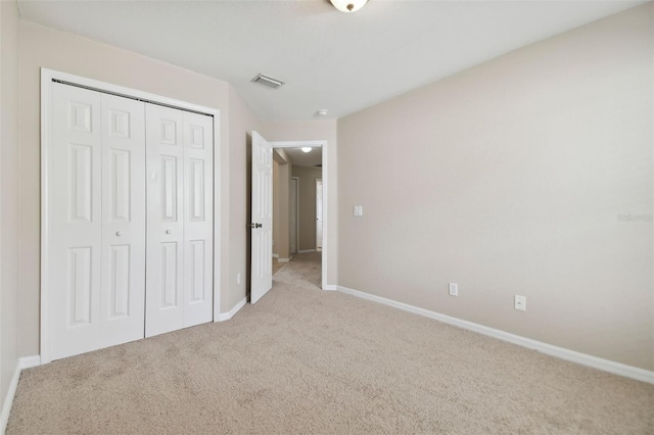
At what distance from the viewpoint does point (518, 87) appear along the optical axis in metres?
2.15

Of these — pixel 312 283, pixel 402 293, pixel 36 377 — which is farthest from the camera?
pixel 312 283

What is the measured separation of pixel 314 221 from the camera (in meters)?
7.80

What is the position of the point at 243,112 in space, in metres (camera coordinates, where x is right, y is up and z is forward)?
(-0.97, 1.22, 3.08)

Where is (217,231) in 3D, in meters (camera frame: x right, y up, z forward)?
(-1.08, -0.14, 2.59)

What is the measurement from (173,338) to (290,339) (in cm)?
99

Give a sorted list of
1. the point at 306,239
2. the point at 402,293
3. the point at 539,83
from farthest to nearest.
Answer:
the point at 306,239, the point at 402,293, the point at 539,83

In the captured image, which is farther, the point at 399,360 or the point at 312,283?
the point at 312,283

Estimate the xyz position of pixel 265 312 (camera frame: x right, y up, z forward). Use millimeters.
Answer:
(-660, -1020, 2816)

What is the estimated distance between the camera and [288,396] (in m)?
1.50

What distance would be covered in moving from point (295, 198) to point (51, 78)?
5.71m

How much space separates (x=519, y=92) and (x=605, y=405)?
217 centimetres

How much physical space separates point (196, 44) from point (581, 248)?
3219mm

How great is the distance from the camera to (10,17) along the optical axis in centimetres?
154

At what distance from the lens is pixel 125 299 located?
7.00 ft

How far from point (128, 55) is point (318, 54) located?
5.04 ft

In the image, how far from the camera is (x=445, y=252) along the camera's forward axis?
2615mm

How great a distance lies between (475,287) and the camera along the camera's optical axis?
2.39 meters

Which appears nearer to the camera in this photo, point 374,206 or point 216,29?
point 216,29

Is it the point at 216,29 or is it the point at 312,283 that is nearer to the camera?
the point at 216,29

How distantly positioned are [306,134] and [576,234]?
3.06 m

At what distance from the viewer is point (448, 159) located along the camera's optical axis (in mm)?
2586

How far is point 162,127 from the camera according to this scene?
2.31 m
